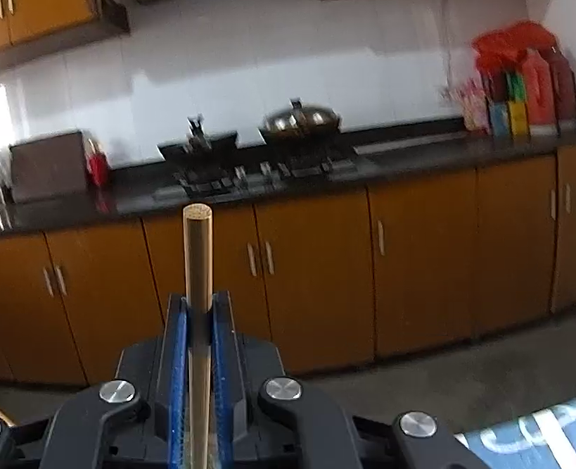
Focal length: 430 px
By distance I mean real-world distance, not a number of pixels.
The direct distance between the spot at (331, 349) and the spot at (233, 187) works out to 2.3 ft.
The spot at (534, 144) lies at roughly 4.8 ft from the camera.
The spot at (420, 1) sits 5.8 ft from the camera.
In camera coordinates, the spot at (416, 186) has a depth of 4.7 ft.
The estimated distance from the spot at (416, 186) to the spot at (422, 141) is 1.9 ft.
